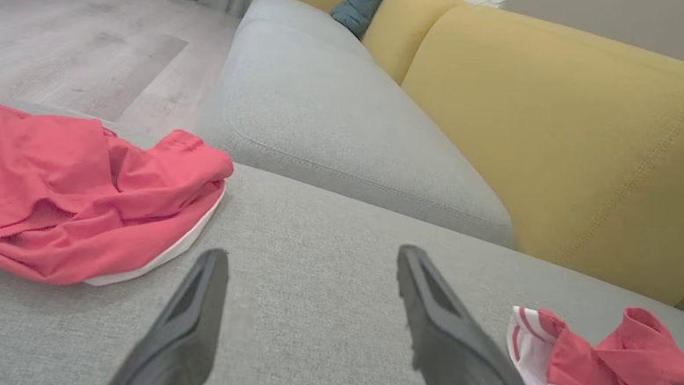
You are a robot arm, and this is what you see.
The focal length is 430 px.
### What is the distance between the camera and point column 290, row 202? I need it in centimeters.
40.5 centimeters.

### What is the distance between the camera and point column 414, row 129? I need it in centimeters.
93.6 centimeters.

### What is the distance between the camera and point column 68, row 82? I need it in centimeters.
128.3 centimeters.

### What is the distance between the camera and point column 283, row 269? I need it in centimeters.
30.3 centimeters.

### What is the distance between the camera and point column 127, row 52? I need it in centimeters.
173.0 centimeters.

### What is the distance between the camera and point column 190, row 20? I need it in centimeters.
274.9 centimeters.

